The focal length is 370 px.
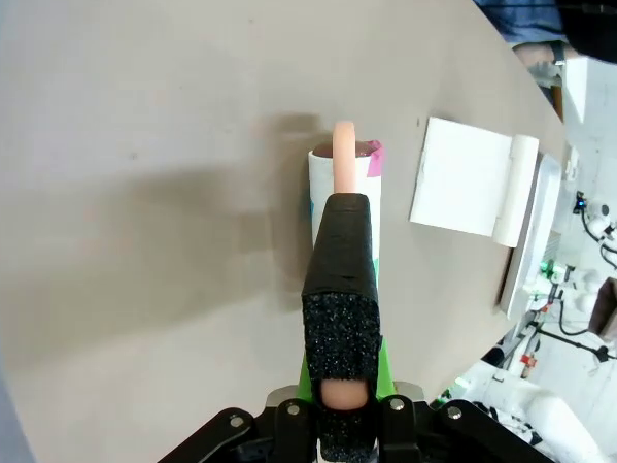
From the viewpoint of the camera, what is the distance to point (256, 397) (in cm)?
26.7

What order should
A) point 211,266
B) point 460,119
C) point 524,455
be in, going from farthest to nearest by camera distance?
point 460,119
point 211,266
point 524,455

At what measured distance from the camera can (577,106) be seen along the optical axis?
1022 millimetres

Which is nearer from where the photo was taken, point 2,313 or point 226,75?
point 2,313

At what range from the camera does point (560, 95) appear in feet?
8.471

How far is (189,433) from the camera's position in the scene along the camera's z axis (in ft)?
0.744

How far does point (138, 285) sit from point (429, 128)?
28.1 cm

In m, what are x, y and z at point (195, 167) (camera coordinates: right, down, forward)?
(-0.060, -0.034, 0.190)

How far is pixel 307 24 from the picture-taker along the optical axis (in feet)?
0.695

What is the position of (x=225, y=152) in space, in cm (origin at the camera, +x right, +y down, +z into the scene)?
(-4.6, -4.4, 20.0)

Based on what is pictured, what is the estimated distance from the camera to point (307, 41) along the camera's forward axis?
0.216 meters

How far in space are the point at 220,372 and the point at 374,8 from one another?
0.941ft

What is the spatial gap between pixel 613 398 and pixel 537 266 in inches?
132.69

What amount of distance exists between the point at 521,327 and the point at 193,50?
91.94 inches

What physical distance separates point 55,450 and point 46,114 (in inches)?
7.24

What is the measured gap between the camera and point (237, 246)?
0.222 meters

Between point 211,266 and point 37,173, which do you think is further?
point 211,266

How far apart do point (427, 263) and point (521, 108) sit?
1.138ft

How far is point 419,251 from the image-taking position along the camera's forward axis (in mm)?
386

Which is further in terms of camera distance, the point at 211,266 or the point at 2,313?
the point at 211,266

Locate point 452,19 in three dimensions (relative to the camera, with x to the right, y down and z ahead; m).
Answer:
(0.145, -0.222, 0.323)

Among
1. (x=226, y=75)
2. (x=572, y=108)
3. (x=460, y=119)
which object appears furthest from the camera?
(x=572, y=108)

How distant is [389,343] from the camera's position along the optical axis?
397mm
